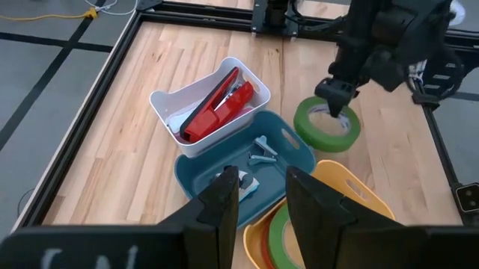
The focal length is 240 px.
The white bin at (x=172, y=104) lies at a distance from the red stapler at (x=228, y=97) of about 4 in.
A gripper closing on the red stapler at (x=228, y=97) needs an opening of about 2 in.
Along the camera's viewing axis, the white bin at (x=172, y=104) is 19 in out.
